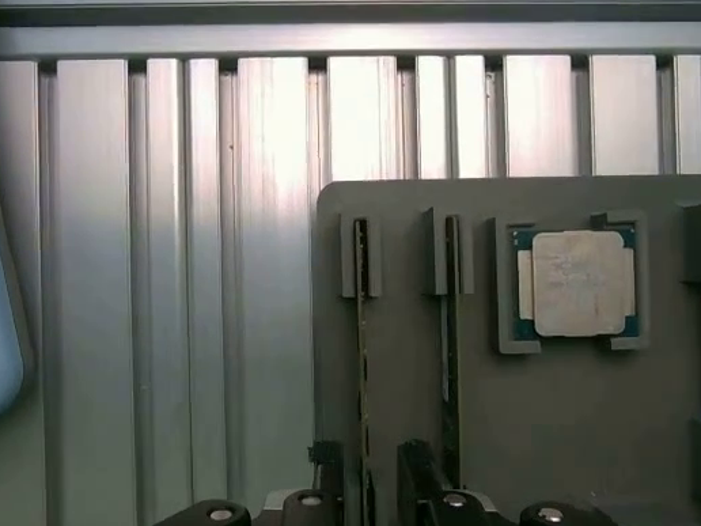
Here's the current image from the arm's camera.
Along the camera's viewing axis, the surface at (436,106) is 0.24 meters out.
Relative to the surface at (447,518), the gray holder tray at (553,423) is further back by 0.13 meters.
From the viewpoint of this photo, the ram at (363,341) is 0.22 meters away.
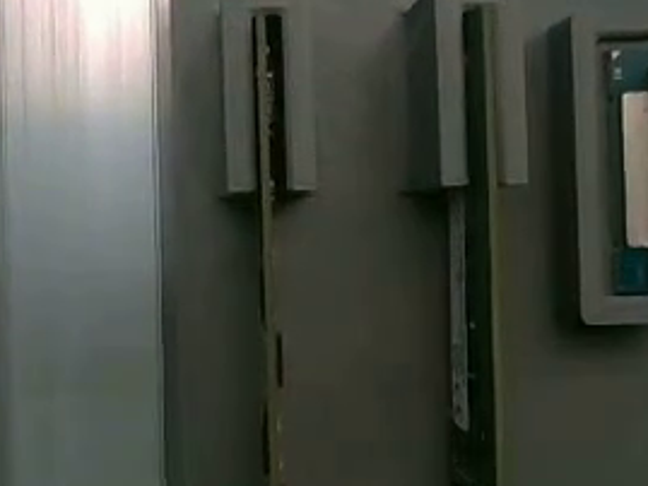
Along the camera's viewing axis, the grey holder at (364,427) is 0.18 meters out.
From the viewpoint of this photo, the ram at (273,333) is 0.17 meters away.
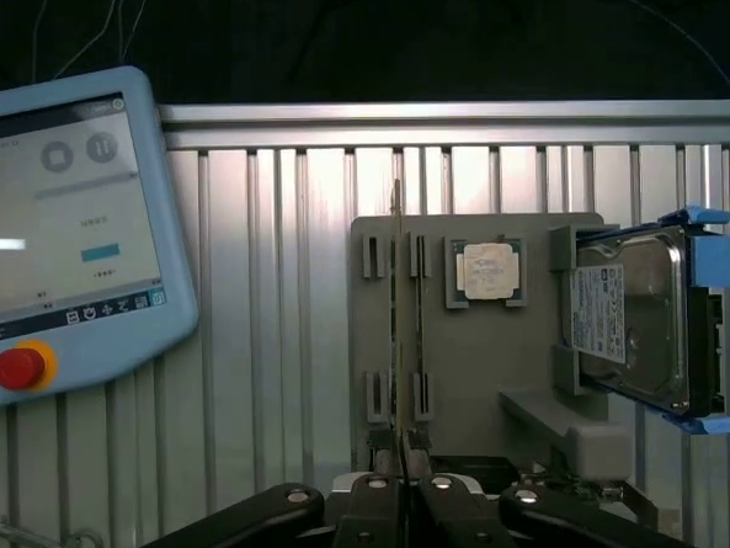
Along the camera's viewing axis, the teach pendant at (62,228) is 0.36 meters out.
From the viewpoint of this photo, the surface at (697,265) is 0.24 meters away.
